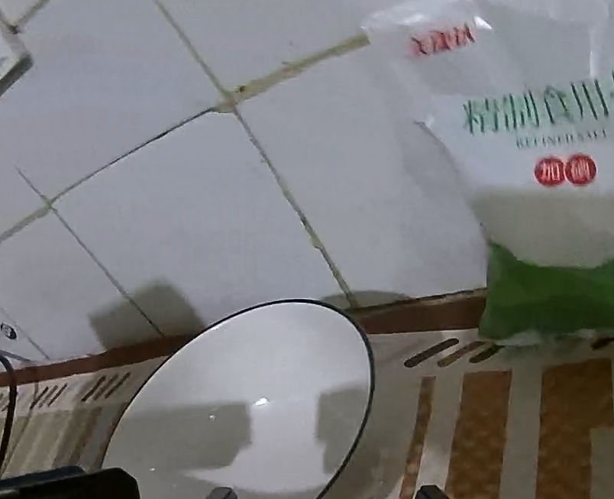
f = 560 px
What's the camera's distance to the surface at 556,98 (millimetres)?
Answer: about 180 mm
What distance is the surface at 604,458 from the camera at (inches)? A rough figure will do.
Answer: about 7 in
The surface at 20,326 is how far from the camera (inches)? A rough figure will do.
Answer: about 18 in
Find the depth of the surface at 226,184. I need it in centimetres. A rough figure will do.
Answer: about 29 cm
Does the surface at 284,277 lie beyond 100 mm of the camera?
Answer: yes
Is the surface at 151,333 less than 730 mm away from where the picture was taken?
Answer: yes
